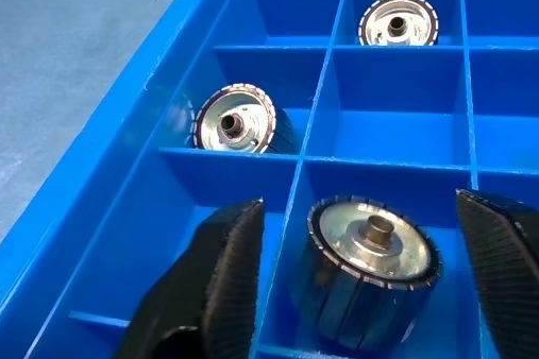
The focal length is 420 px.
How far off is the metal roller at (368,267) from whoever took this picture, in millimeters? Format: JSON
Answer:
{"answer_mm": 114}
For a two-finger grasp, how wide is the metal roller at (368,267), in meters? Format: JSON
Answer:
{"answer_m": 0.037}
